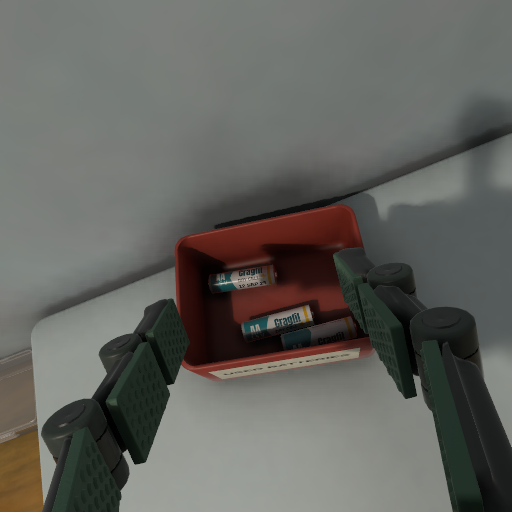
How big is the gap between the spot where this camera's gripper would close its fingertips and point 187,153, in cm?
11.7

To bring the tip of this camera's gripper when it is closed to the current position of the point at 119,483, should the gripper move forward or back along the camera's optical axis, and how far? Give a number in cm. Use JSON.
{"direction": "back", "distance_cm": 5.3}

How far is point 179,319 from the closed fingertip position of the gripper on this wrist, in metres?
0.041

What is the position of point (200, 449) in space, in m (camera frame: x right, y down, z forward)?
(-0.037, 0.128, 0.268)

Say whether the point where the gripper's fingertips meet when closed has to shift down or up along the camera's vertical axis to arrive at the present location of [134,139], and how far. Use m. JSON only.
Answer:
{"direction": "up", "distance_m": 0.087}

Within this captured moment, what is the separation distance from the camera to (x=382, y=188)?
320 millimetres

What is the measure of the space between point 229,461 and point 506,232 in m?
0.247

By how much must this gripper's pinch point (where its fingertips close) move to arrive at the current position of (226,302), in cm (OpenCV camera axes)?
(-2.3, 0.9, 13.4)

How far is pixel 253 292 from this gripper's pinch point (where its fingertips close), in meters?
0.133

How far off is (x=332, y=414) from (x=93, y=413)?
0.610ft

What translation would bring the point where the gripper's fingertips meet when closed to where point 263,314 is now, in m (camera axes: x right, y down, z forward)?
(0.004, 0.017, 0.125)

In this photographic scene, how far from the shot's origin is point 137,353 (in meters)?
0.141

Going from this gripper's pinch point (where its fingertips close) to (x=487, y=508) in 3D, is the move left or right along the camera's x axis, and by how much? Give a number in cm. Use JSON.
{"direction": "right", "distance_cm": 3.5}

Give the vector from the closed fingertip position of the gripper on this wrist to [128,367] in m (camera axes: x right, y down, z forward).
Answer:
(-0.043, 0.011, -0.036)

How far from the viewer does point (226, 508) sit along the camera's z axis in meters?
0.251

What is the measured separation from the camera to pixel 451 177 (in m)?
0.312

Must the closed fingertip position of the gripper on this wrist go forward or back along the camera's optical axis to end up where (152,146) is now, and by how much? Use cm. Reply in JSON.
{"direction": "forward", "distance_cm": 5.5}

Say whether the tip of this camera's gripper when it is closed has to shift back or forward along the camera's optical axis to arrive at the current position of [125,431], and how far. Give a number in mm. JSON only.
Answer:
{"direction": "back", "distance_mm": 49}

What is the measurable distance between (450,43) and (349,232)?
124mm

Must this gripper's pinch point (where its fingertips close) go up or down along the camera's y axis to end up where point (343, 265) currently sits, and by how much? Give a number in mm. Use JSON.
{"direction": "up", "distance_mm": 22}
